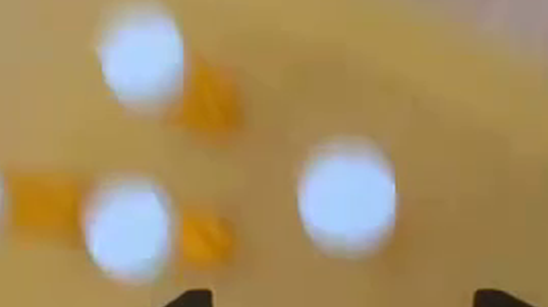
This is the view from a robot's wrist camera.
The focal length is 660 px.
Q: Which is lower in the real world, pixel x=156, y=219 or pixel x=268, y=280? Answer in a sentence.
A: The one that's lower is pixel x=268, y=280.
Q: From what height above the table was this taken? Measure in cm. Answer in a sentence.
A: The lens's height over the table is 23.1 centimeters.
